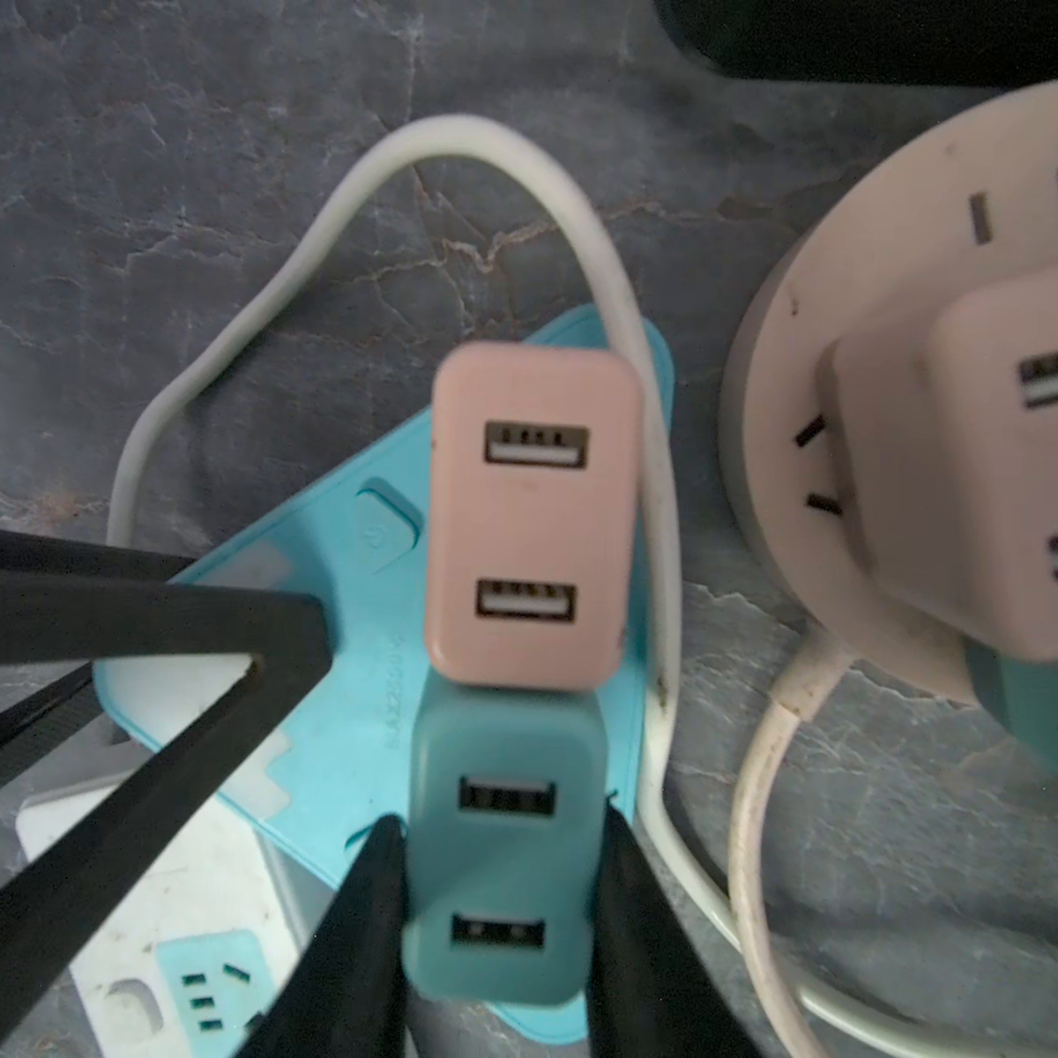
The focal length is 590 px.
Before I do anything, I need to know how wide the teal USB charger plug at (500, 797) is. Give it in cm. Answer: 2.6 centimetres
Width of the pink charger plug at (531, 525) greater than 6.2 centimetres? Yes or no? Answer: no
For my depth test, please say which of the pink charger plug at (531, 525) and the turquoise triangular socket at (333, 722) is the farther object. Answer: the turquoise triangular socket
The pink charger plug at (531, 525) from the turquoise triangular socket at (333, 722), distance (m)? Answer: 0.072 metres
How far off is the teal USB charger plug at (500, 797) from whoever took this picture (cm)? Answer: 7.9 centimetres
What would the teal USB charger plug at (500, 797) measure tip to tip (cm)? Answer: 4.0 centimetres
